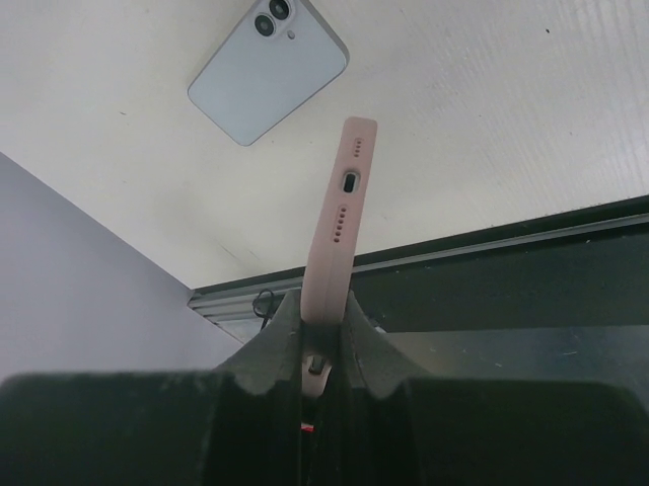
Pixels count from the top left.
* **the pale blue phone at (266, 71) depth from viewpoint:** 298 millimetres
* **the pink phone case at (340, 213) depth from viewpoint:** 112 millimetres
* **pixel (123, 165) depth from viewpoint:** 478 millimetres
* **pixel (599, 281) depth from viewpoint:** 357 millimetres
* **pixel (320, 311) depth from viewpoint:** 106 millimetres
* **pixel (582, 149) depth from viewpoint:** 268 millimetres
